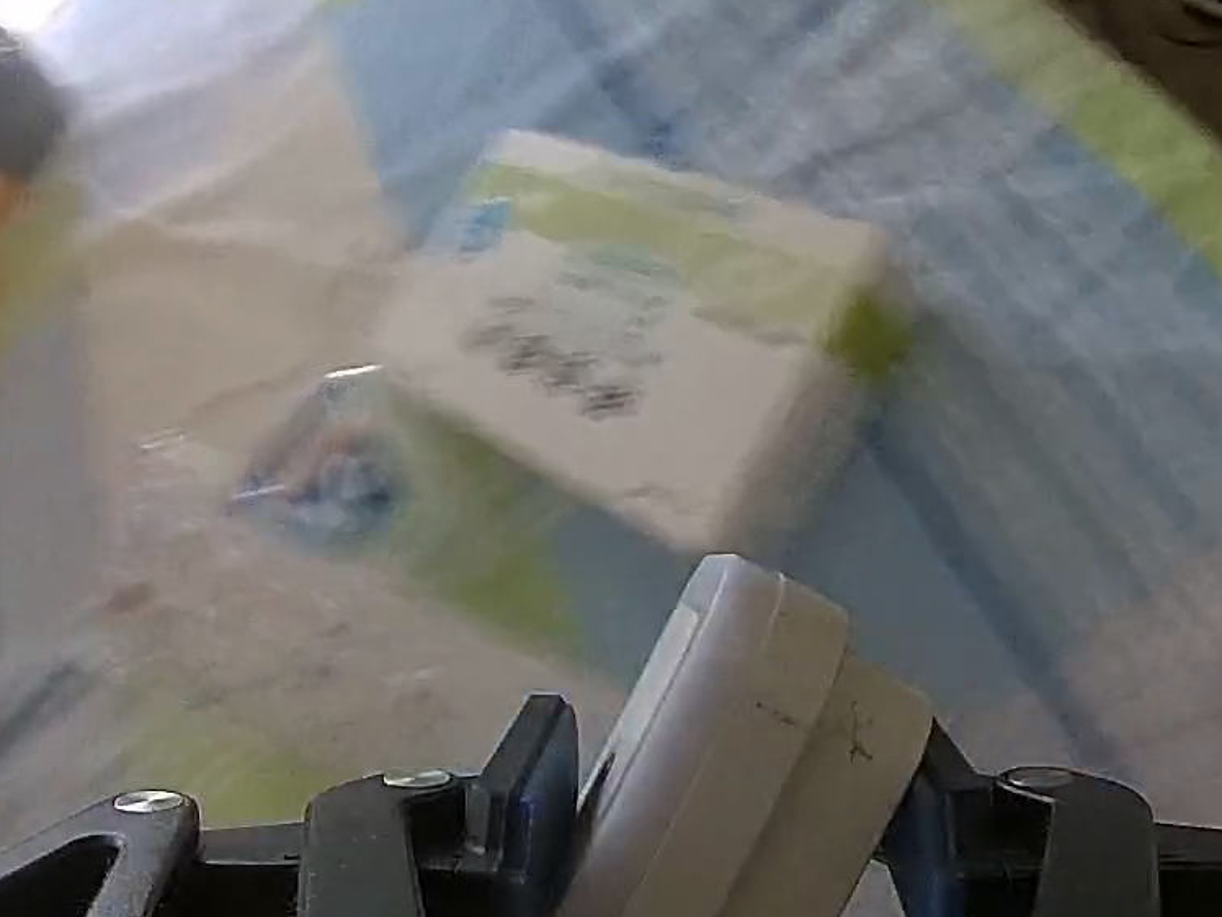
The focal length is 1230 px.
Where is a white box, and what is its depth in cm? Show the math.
Location: (668, 345)
Endpoints: (558, 482), (721, 182)
Span in pixels = √((721 − 558)² + (482 − 182)²) = 341 px
Real span ≈ 7.4 cm
Depth = focal length × real span ÷ span in pixels = 1230 × 7.4 ÷ 341 = 26.7 cm
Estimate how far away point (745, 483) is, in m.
0.23
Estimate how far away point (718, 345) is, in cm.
24.6
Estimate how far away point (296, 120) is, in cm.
40.8
